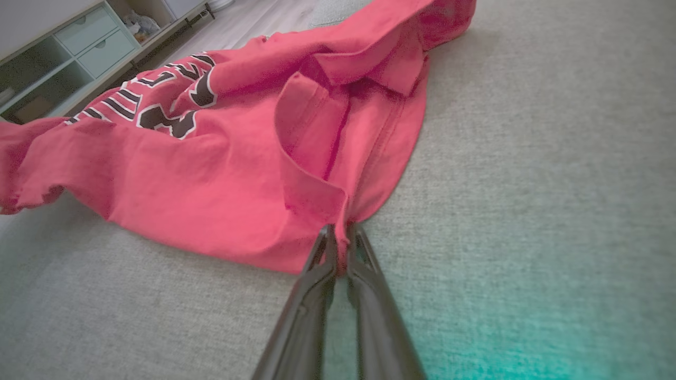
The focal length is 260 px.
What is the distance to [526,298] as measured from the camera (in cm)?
7.7

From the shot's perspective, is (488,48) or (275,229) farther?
(488,48)

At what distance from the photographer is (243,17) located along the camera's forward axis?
2.082 meters

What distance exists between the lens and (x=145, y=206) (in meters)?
0.142

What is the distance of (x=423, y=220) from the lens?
9.9 centimetres

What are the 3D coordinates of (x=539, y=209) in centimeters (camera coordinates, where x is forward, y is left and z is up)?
(8.9, -7.0, 0.1)

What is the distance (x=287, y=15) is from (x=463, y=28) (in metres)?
2.016

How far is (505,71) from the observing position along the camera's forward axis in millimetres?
135

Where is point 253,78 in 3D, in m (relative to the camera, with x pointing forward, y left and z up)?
(0.166, 0.055, 0.086)

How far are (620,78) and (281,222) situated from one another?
16.6 cm

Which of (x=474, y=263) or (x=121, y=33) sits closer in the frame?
(x=474, y=263)

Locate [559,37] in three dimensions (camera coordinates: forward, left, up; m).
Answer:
(0.142, -0.126, 0.099)

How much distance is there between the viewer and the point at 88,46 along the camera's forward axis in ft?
4.936

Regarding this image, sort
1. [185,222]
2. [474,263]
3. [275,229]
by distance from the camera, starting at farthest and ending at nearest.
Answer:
1. [185,222]
2. [275,229]
3. [474,263]

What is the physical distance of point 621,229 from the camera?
0.078 m

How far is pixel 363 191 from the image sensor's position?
0.111 metres

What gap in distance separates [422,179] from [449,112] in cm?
4.4

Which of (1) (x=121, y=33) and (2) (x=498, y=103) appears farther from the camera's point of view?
(1) (x=121, y=33)

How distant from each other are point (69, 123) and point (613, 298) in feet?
0.997

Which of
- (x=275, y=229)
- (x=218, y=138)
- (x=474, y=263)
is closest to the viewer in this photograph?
(x=474, y=263)

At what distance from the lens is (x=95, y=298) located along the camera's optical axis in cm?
13.4

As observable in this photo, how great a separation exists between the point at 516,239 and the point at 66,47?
7.587 feet

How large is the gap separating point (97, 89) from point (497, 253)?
231.6 centimetres
